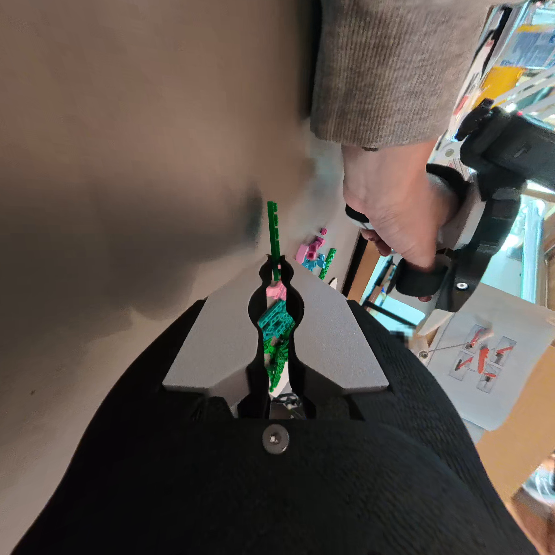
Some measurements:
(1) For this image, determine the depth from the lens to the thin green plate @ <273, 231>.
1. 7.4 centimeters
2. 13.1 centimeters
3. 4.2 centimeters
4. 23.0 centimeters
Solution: 2
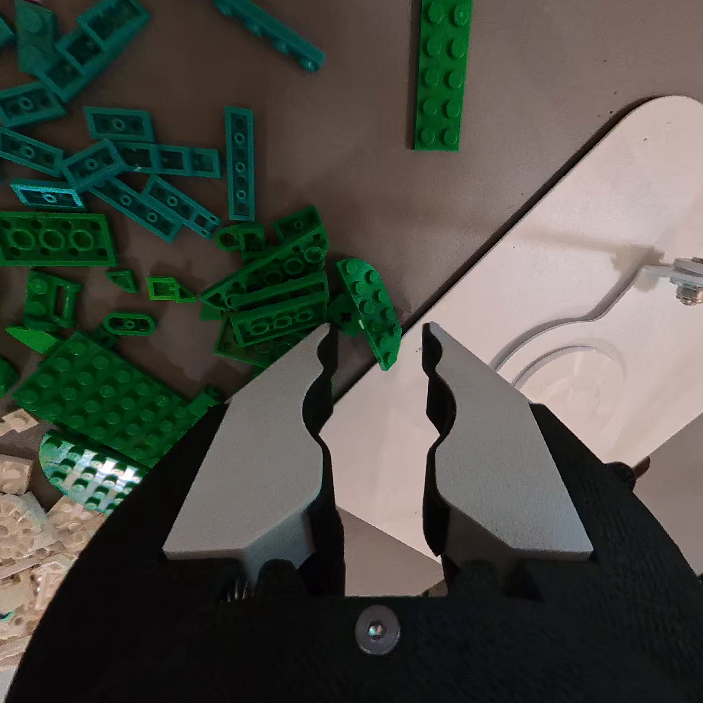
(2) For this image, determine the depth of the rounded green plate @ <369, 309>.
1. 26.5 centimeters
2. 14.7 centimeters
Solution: 2
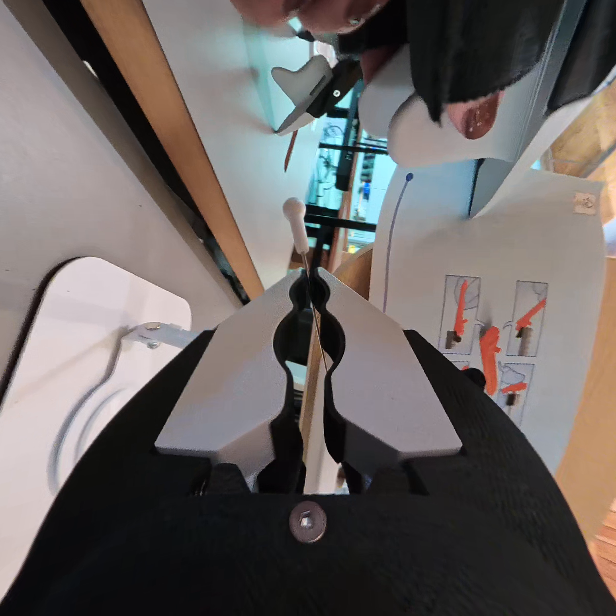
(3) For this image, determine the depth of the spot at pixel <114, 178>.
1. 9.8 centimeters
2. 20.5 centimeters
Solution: 2
